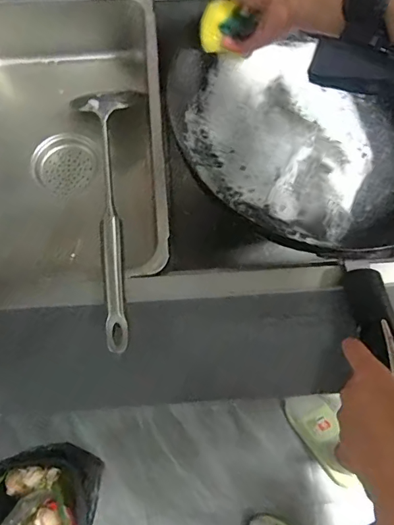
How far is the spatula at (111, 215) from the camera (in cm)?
43.9
